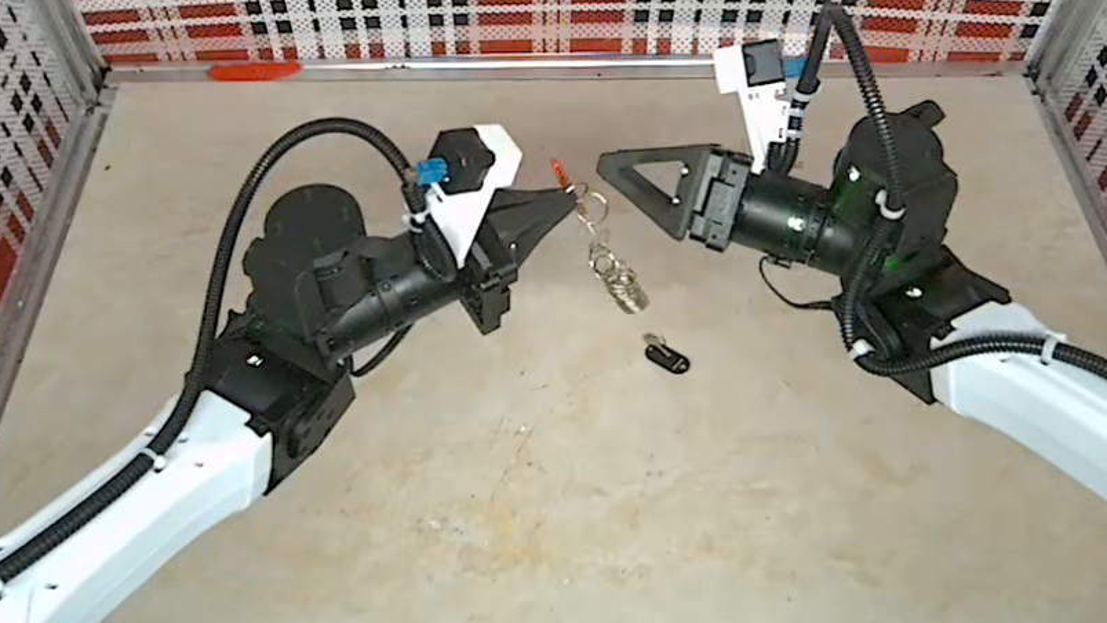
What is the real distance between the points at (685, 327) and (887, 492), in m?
0.240
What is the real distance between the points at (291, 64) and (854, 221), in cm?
83.8
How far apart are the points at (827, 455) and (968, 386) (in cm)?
36.2
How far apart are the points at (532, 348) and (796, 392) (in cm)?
25.5
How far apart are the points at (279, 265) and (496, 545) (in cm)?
42.9
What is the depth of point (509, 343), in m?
0.998
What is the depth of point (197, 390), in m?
0.573
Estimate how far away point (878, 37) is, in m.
1.265
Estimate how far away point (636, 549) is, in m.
0.873
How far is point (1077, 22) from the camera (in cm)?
119.1
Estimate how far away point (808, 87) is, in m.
0.699
